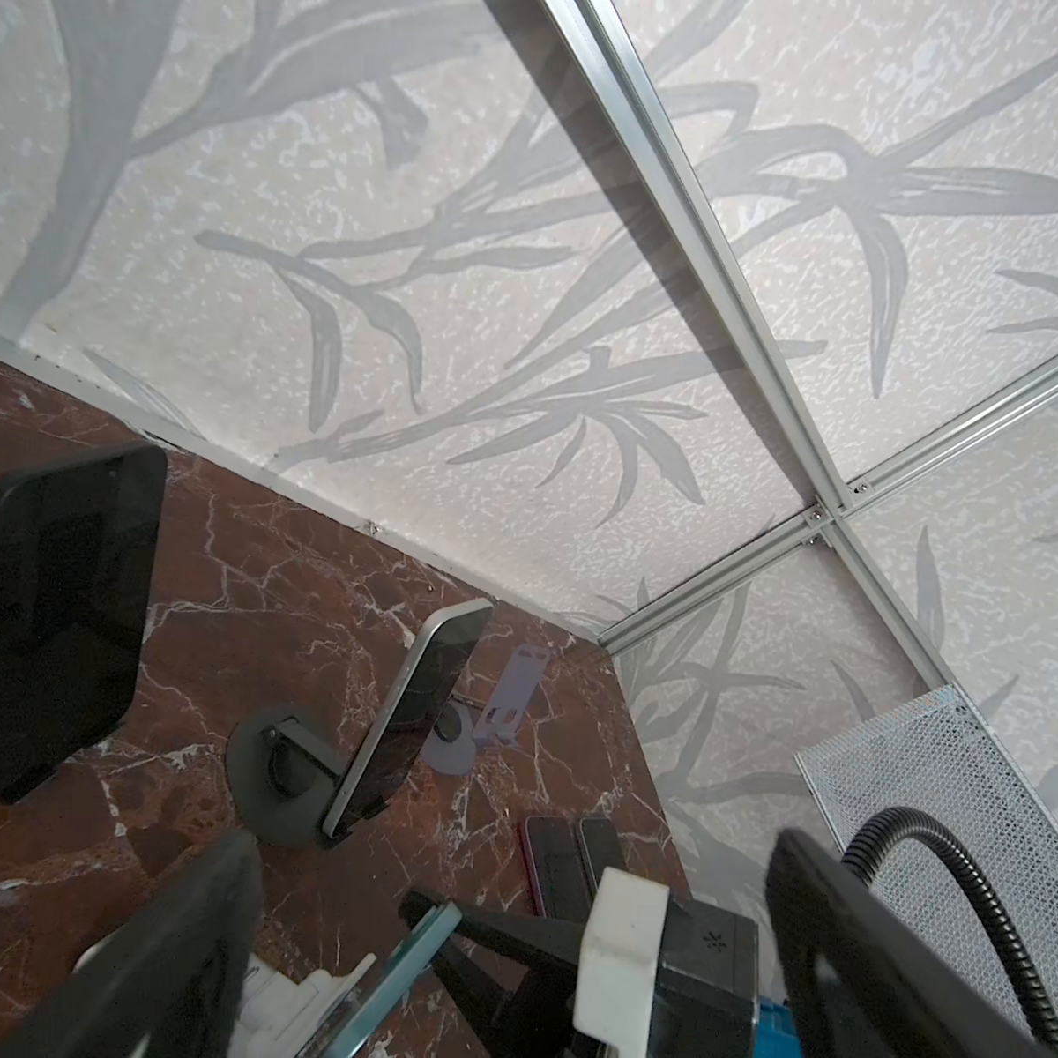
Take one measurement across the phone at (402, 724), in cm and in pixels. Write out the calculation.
Actual span ≈ 14.8 cm
Opposite edges: (349, 826), (465, 603)
Apparent span = √((465 - 349)² + (826 - 603)²) = 251 px
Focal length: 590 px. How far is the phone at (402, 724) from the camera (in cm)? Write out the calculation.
Depth = focal length · actual span / apparent span = 590 · 14.8 / 251 = 34.8 cm
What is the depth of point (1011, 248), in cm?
57.7
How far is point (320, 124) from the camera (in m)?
0.37
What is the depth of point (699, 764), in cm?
83.7
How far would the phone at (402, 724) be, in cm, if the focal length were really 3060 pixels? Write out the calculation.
Depth = focal length · actual span / apparent span = 3060 · 14.8 / 251 = 180.4 cm
